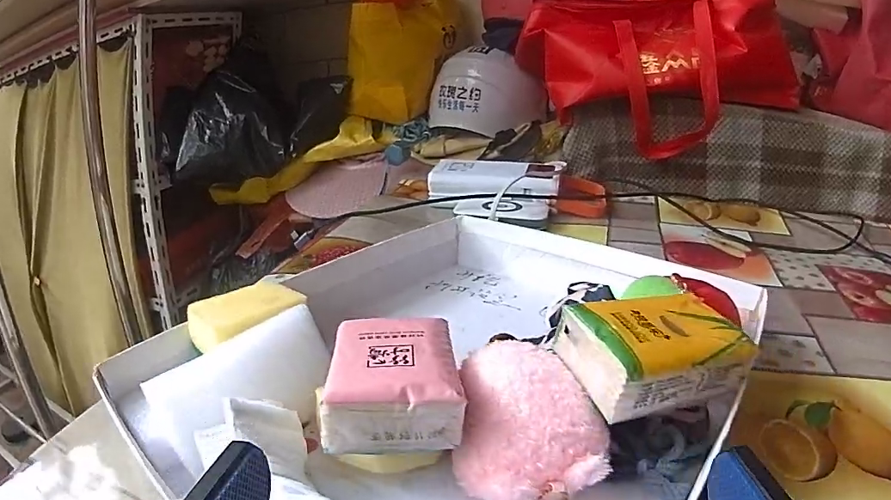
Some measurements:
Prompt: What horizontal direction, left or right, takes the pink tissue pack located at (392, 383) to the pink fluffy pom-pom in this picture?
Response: right

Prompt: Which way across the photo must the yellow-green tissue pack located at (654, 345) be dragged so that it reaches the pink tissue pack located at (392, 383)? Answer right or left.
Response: left

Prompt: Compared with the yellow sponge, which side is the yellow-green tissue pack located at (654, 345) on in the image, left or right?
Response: right

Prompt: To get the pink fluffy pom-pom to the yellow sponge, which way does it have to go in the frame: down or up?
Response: up

